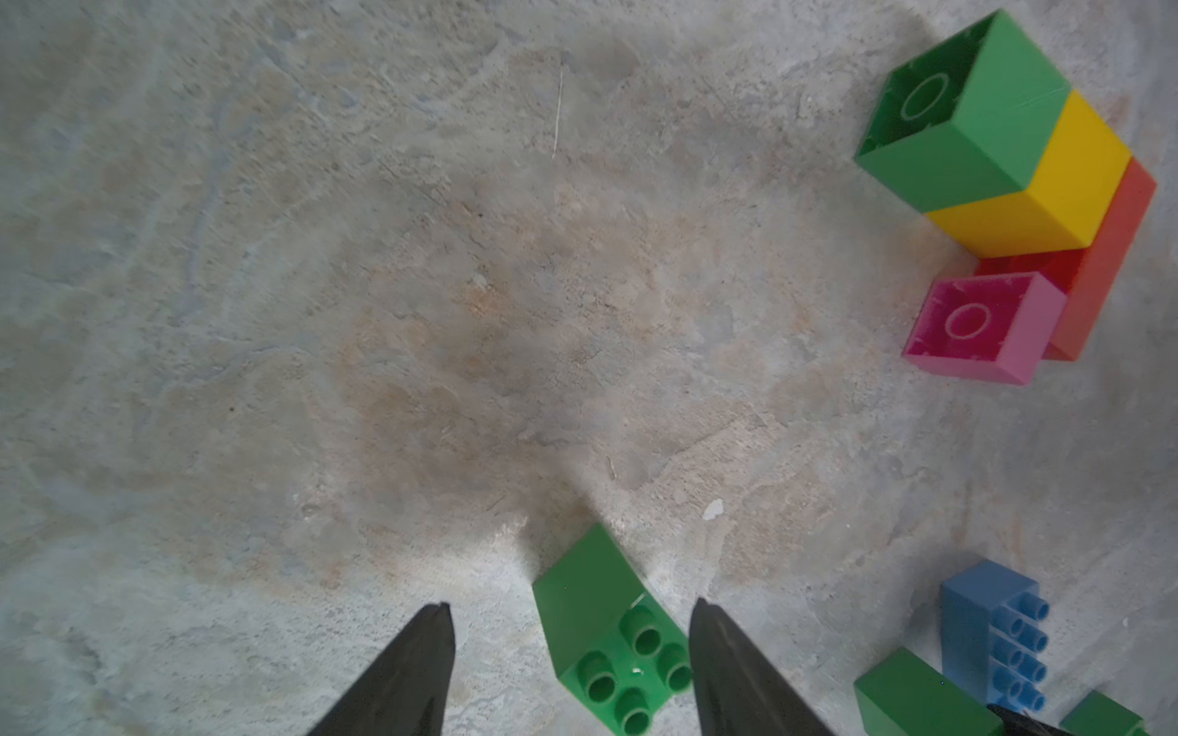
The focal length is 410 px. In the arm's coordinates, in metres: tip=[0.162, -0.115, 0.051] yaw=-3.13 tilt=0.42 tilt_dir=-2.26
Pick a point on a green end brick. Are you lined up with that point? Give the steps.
Green end brick: pixel (615, 640)
Going straight down, the gripper lands at: (537, 534)
Gap right in the picture ≈ 0.013 m
Gap up in the picture ≈ -0.012 m
Picture right, in the arm's axes = (cos(yaw), sin(yaw)) = (cos(-3.13), sin(-3.13)) = (-1.000, -0.012)
Picture up, in the arm's axes = (-sin(yaw), cos(yaw)) = (0.012, -1.000)
Move = gap right × picture right + gap up × picture up = 0.013 × (-1.000, -0.012) + (-0.012) × (0.012, -1.000) = (-0.013, 0.012) m
Target = tip + move = (0.162, -0.115) + (-0.013, 0.012) = (0.149, -0.103) m
Length of the move = √((-0.013)² + 0.012²) = 0.018 m
Lined up (within 0.02 m)? 0.018 < 0.02, so yes
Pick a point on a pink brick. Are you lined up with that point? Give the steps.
Pink brick: pixel (988, 320)
Going straight down, the gripper lands at: (537, 534)
Gap right in the picture ≈ 0.155 m
Gap up in the picture ≈ 0.064 m
Picture right, in the arm's axes = (cos(yaw), sin(yaw)) = (cos(-3.13), sin(-3.13)) = (-1.000, -0.012)
Picture up, in the arm's axes = (-sin(yaw), cos(yaw)) = (0.012, -1.000)
Move = gap right × picture right + gap up × picture up = 0.155 × (-1.000, -0.012) + 0.064 × (0.012, -1.000) = (-0.154, -0.066) m
Target = tip + move = (0.162, -0.115) + (-0.154, -0.066) = (0.008, -0.181) m
Length of the move = √((-0.154)² + (-0.066)²) = 0.168 m
Lined up (within 0.02 m)? 0.168 ≥ 0.02, so no
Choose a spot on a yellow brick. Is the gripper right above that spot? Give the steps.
Yellow brick: pixel (1045, 218)
Going straight down, the gripper lands at: (537, 534)
Gap right in the picture ≈ 0.163 m
Gap up in the picture ≈ 0.094 m
Picture right, in the arm's axes = (cos(yaw), sin(yaw)) = (cos(-3.13), sin(-3.13)) = (-1.000, -0.012)
Picture up, in the arm's axes = (-sin(yaw), cos(yaw)) = (0.012, -1.000)
Move = gap right × picture right + gap up × picture up = 0.163 × (-1.000, -0.012) + 0.094 × (0.012, -1.000) = (-0.162, -0.096) m
Target = tip + move = (0.162, -0.115) + (-0.162, -0.096) = (0.000, -0.211) m
Length of the move = √((-0.162)² + (-0.096)²) = 0.188 m
Lined up (within 0.02 m)? 0.188 ≥ 0.02, so no
